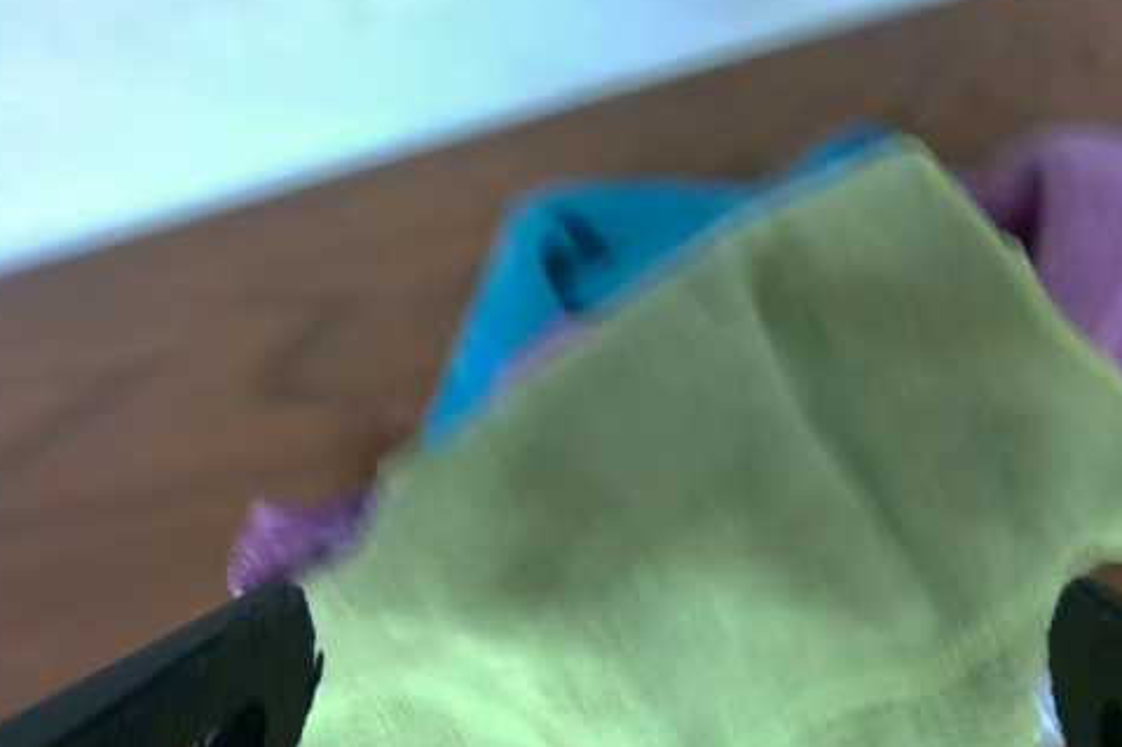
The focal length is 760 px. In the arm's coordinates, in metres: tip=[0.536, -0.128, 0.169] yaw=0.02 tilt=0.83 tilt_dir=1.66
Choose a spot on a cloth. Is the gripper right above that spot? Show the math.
Cloth: pixel (701, 581)
Going straight down, the gripper lands at: (697, 660)
Error right in the picture ≈ 0.001 m
Error up in the picture ≈ 0.016 m
Picture right, in the arm's axes = (cos(yaw), sin(yaw)) = (cos(0.02), sin(0.02)) = (1.000, 0.020)
Picture up, in the arm's axes = (-sin(yaw), cos(yaw)) = (-0.020, 1.000)
Move = error right × picture right + error up × picture up = 0.001 × (1.000, 0.020) + 0.016 × (-0.020, 1.000) = (0.001, 0.016) m
Target = tip + move = (0.536, -0.128) + (0.001, 0.016) = (0.537, -0.112) m
Length of the move = √(0.001² + 0.016²) = 0.016 m
Lined up (within 0.02 m)? 0.016 < 0.02, so yes
